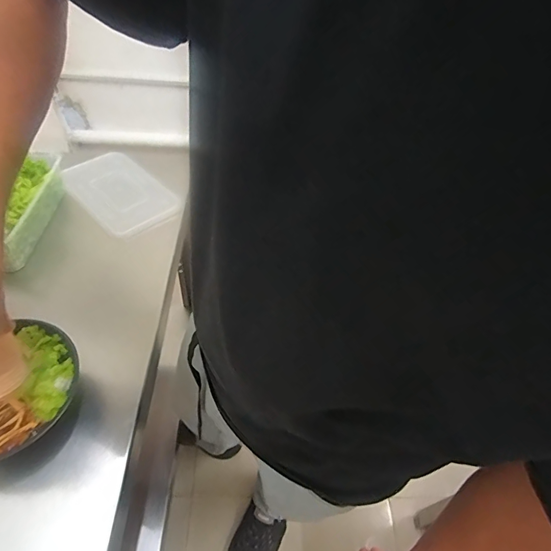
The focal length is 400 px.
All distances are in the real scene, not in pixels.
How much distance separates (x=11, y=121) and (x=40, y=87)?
0.035 metres

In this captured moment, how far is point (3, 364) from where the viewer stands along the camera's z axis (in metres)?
0.392

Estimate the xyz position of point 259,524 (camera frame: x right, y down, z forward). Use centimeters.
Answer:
(-4.0, 64.3, 102.7)

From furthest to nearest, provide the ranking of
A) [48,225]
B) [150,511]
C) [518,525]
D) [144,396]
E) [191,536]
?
1. [191,536]
2. [150,511]
3. [48,225]
4. [144,396]
5. [518,525]

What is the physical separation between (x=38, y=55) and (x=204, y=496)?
3.876ft

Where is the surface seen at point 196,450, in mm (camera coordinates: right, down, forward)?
(-238, 528, 1200)

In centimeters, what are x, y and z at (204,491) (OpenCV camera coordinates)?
(-20.7, 63.1, 116.6)

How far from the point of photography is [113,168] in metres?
0.837

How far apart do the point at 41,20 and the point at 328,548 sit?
130.3 cm

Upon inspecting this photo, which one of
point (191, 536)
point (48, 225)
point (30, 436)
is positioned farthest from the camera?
point (191, 536)

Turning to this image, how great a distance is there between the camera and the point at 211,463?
1203 millimetres

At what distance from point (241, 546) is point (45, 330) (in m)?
0.811

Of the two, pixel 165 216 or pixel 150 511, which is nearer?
pixel 165 216

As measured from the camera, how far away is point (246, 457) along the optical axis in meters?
1.234

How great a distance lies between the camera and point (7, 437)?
0.449 metres

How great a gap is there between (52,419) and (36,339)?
0.357 feet

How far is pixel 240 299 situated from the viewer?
1.434ft

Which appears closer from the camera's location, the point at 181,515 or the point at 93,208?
the point at 93,208

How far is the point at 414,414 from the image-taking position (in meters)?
0.380

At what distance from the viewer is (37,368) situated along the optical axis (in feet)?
1.635

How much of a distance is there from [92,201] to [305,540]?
1062mm

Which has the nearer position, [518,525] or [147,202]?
[518,525]

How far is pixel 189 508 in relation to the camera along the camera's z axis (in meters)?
1.130
